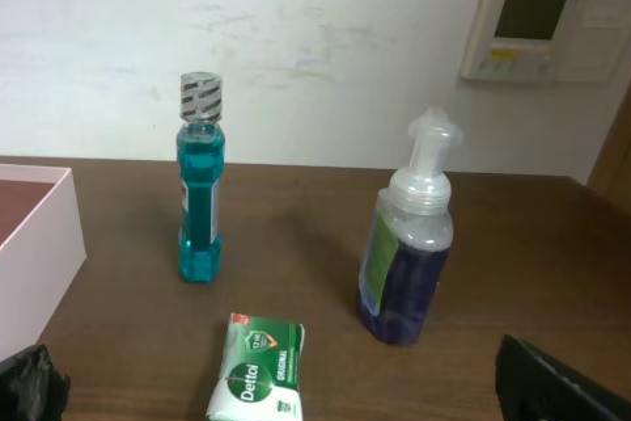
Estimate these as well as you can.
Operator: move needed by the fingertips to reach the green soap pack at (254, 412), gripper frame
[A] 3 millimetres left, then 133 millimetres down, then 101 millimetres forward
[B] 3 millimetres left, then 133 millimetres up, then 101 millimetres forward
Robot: A
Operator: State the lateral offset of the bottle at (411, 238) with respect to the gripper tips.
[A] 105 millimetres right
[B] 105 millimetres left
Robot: A
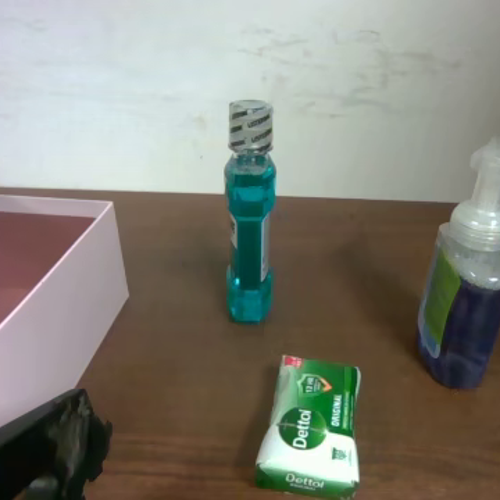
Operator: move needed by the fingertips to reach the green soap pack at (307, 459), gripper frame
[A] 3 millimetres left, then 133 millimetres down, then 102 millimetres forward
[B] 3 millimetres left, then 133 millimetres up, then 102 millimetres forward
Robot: A
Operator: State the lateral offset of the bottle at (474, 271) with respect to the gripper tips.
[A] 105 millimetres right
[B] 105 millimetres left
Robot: A
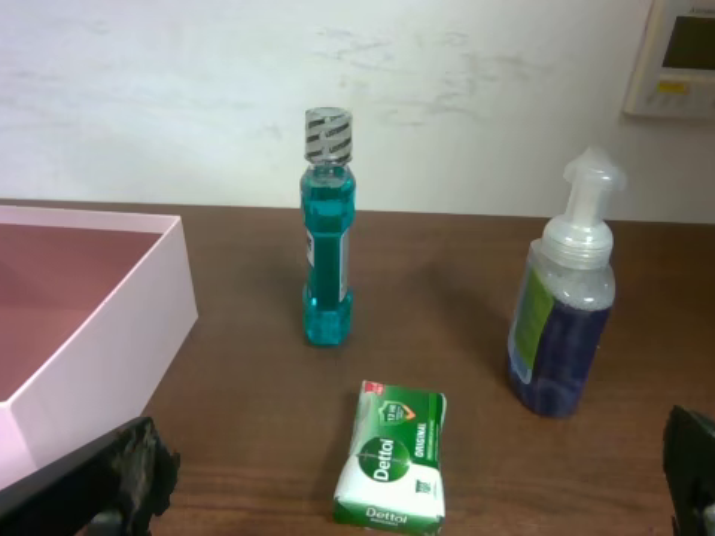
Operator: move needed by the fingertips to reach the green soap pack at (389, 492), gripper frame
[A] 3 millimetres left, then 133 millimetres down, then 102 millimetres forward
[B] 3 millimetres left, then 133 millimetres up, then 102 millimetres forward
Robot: A
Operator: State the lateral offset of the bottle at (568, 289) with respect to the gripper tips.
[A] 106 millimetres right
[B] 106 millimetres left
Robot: A
